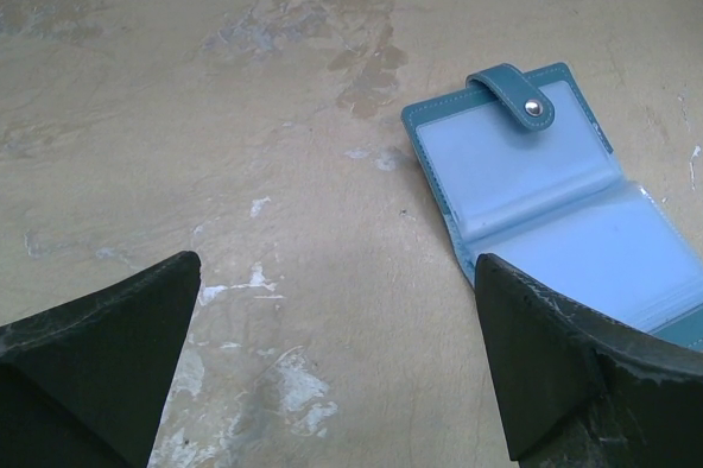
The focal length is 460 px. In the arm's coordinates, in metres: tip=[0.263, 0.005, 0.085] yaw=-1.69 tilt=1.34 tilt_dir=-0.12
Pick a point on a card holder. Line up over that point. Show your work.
Card holder: at (532, 189)
Going straight down, the gripper lands at: (345, 318)
Gap right in the image ≈ 0.093 m
Gap up in the image ≈ 0.059 m
Image right, in the arm's axes = (cos(yaw), sin(yaw)) = (cos(-1.69), sin(-1.69)) = (-0.119, -0.993)
Image up, in the arm's axes = (-sin(yaw), cos(yaw)) = (0.993, -0.119)
Move = gap right × image right + gap up × image up = 0.093 × (-0.119, -0.993) + 0.059 × (0.993, -0.119) = (0.048, -0.099) m
New position = tip + move = (0.263, 0.005) + (0.048, -0.099) = (0.311, -0.094) m
Length of the move = √(0.048² + (-0.099)²) = 0.110 m
Already lined up (within 0.02 m)? 0.110 ≥ 0.02, so no
